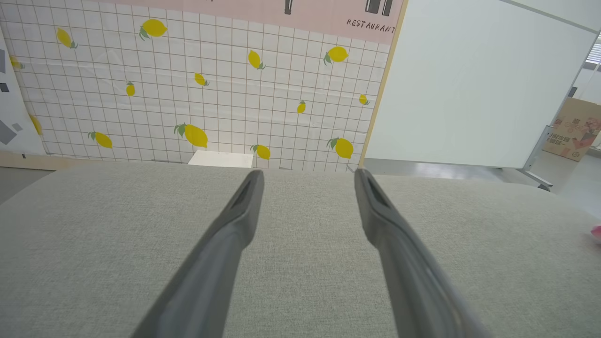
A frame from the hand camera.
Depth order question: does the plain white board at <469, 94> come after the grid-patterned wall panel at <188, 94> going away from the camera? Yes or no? Yes.
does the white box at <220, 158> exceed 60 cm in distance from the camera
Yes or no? Yes.
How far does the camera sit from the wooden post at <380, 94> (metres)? I'd estimate 0.867 m.
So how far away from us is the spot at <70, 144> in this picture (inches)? About 33.0 in.
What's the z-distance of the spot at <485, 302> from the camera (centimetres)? Roughly 22.5 cm from the viewpoint.
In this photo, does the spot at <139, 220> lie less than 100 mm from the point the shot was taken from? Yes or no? No.
